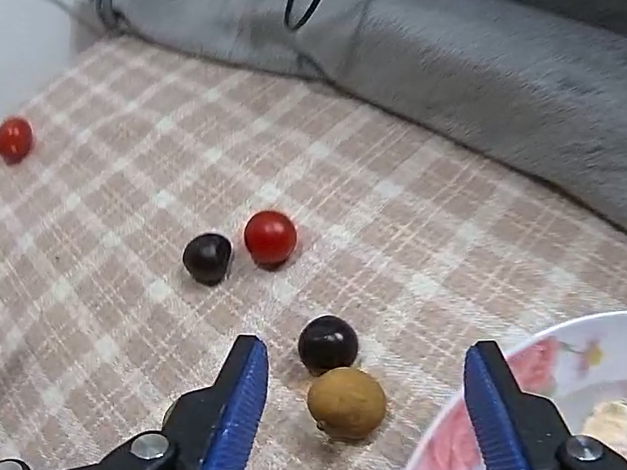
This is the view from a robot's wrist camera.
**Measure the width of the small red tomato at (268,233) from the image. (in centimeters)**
2.5 centimeters

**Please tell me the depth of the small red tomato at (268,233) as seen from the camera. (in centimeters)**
23.0 centimeters

